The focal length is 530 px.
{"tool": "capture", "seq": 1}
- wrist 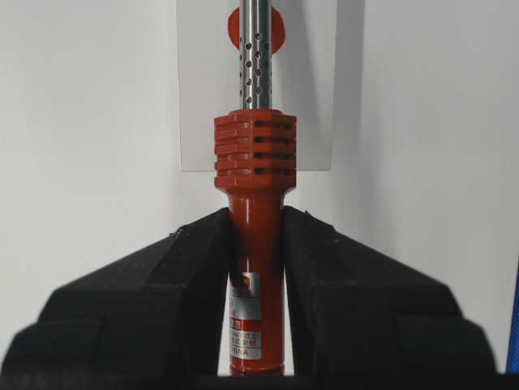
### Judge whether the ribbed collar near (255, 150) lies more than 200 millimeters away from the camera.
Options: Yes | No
No

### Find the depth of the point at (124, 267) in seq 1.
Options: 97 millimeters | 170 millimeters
97 millimeters

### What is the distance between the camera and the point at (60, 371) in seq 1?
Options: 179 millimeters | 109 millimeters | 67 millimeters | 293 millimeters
67 millimeters

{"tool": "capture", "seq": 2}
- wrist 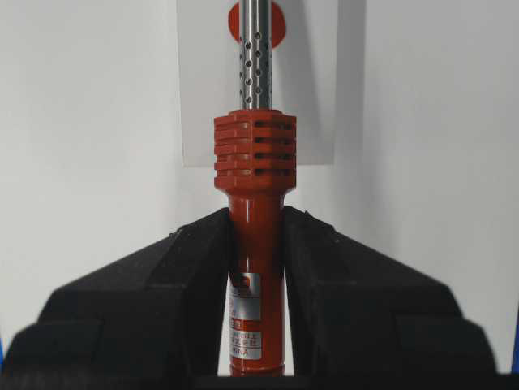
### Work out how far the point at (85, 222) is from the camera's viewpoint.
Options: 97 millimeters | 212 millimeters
212 millimeters

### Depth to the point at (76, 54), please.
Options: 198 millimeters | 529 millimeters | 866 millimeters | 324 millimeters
198 millimeters

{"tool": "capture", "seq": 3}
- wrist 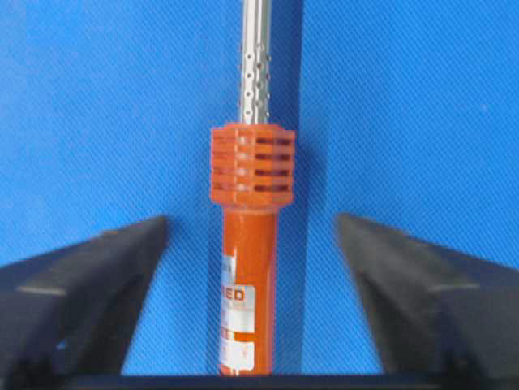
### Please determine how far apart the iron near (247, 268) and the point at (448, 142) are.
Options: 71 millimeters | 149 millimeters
71 millimeters

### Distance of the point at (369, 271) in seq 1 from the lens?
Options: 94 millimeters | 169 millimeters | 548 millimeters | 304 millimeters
94 millimeters

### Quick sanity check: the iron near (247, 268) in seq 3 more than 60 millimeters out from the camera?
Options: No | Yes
Yes

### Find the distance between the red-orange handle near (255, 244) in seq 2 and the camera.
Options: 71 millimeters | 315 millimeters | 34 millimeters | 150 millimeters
150 millimeters

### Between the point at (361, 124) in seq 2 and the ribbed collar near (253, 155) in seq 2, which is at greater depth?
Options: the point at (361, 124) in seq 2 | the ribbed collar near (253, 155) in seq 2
the point at (361, 124) in seq 2

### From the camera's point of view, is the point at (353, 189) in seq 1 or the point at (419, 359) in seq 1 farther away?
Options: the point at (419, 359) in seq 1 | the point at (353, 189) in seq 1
the point at (353, 189) in seq 1

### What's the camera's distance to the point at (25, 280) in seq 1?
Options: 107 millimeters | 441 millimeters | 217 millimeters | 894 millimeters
217 millimeters

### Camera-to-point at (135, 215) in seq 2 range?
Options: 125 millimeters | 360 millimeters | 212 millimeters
212 millimeters

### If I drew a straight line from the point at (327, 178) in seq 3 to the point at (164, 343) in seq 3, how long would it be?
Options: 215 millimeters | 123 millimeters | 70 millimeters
70 millimeters

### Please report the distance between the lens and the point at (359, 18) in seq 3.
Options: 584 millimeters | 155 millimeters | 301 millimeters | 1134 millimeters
155 millimeters

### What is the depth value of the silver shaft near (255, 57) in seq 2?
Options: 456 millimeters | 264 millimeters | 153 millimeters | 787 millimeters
153 millimeters

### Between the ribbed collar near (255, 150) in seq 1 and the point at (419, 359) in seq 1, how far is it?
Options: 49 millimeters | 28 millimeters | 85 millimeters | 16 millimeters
85 millimeters

